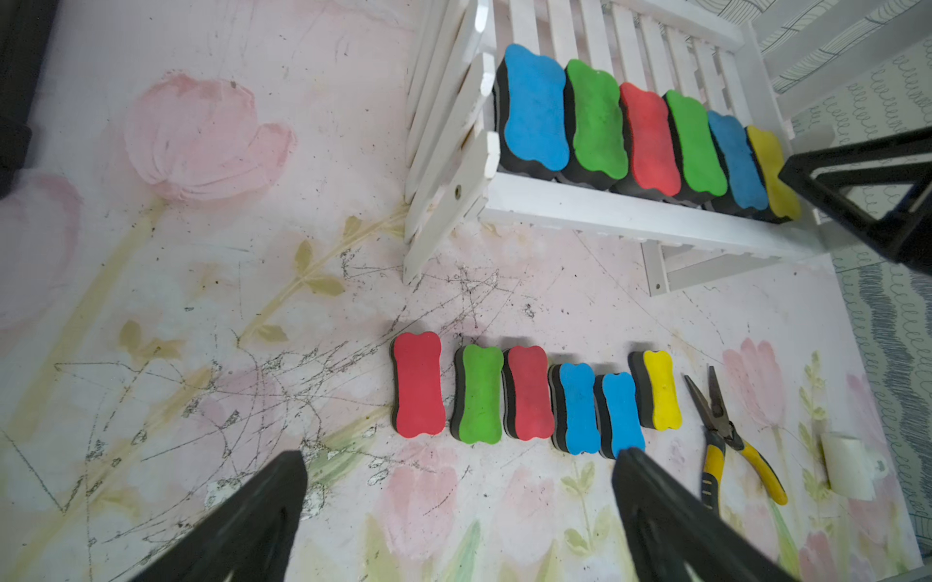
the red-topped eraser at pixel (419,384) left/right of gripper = left
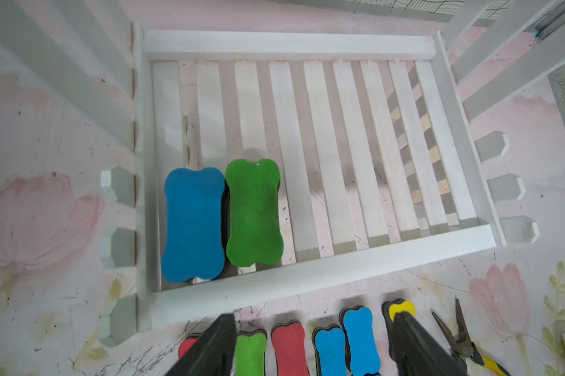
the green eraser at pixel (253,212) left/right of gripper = left
